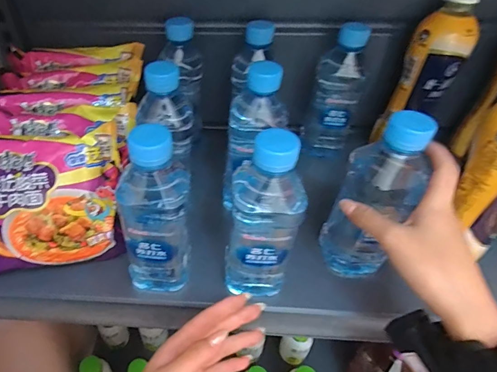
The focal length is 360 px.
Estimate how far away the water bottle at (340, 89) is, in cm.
46.0
